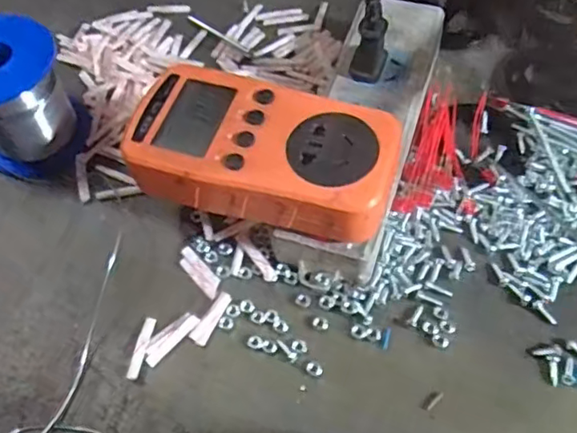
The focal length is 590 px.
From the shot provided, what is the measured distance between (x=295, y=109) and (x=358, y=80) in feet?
0.229

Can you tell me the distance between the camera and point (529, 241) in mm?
307

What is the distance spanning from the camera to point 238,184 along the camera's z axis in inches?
10.20

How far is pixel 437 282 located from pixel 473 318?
24mm

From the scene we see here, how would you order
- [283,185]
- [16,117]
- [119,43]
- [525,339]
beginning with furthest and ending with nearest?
[119,43]
[16,117]
[525,339]
[283,185]

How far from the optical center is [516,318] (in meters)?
0.290

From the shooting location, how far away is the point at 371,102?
0.320m

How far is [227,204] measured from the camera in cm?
27.1

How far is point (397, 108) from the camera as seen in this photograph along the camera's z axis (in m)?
0.317

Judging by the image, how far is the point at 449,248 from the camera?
30.8cm

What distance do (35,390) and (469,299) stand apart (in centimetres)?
21.5

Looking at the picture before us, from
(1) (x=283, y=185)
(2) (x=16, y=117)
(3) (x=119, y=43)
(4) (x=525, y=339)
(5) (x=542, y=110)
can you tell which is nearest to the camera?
(1) (x=283, y=185)

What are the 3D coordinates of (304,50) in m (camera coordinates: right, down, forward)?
(0.011, -0.106, 0.380)

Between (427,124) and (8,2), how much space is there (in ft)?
0.997

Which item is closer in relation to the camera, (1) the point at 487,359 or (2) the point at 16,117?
(1) the point at 487,359

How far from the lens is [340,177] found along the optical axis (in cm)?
25.5

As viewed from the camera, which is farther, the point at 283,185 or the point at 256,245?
the point at 256,245

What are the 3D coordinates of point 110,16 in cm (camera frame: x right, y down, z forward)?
(-12.0, -13.4, 39.6)

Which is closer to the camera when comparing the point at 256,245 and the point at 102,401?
the point at 102,401

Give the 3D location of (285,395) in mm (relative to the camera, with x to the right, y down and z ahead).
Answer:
(-1, 83, 275)

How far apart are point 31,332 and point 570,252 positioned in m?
0.275

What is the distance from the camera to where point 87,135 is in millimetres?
347

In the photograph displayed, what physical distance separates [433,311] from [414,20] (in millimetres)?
172
